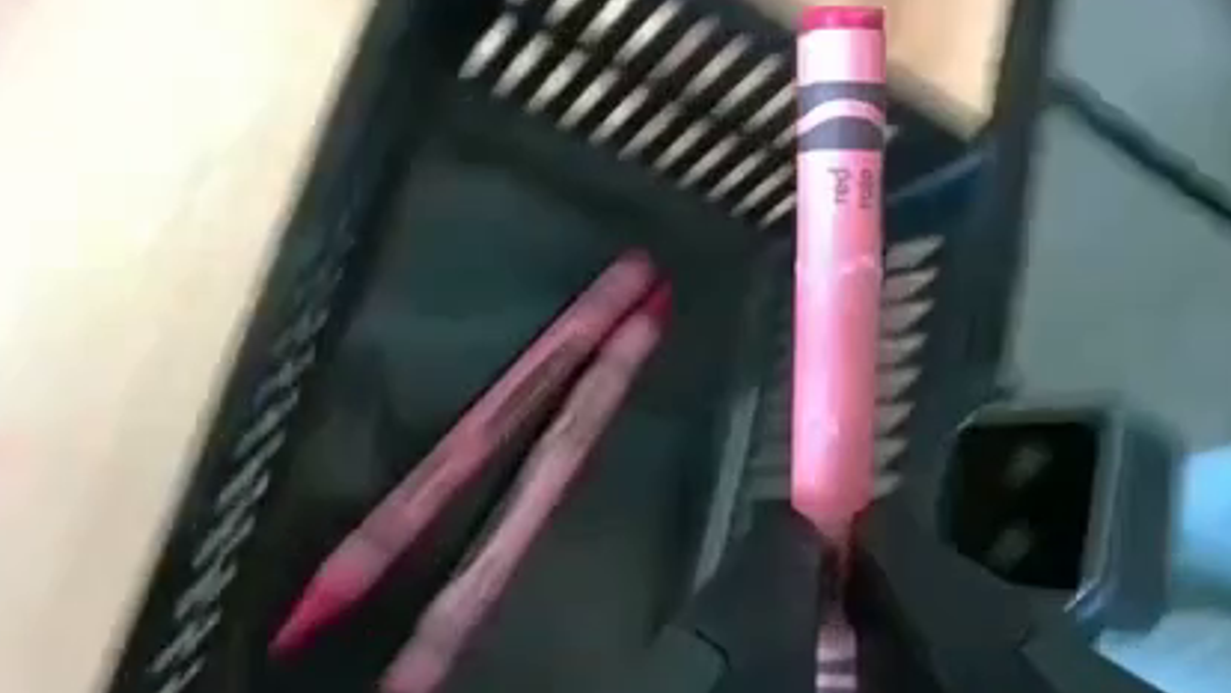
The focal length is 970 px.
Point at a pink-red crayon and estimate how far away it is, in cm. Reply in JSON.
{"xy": [554, 355], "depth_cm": 18.0}
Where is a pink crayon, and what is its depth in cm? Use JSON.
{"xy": [839, 43], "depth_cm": 9.6}
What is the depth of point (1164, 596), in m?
0.203
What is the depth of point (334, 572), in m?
0.157
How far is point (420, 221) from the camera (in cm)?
17.8
